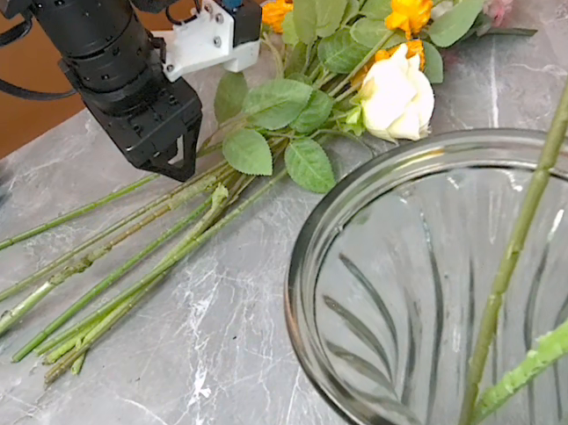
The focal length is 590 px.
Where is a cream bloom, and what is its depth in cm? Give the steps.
Position in the image: (398, 100)
Endpoints: (360, 100), (431, 88)
Size in the image = sqrt((431 - 360)^2 + (100 - 88)^2) = 72 px
True size: about 5.7 cm
Distance = focal length * true size / size in the image = 590 * 5.7 / 72 = 46.7 cm
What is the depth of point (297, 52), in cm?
57.4
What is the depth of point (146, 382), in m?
0.414
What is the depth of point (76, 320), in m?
0.469
